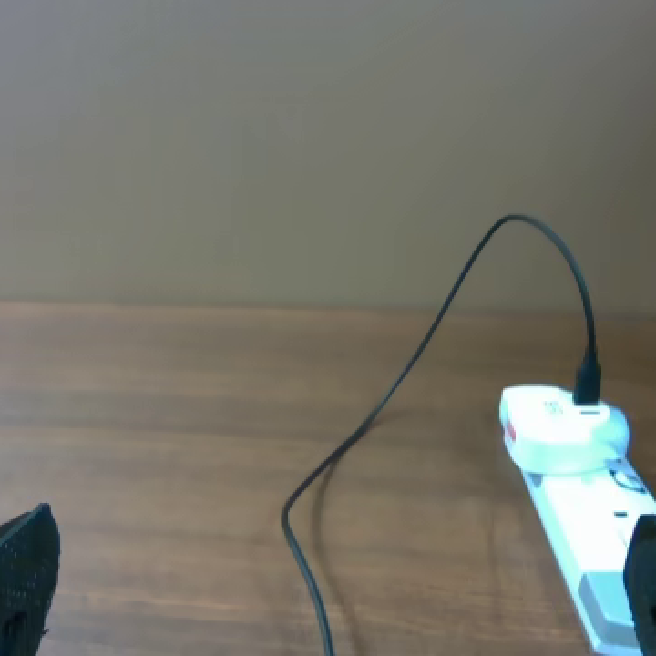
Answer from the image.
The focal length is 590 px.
The gap between the jaw tips and the socket @ x=580, y=496 is about 11.2 inches.
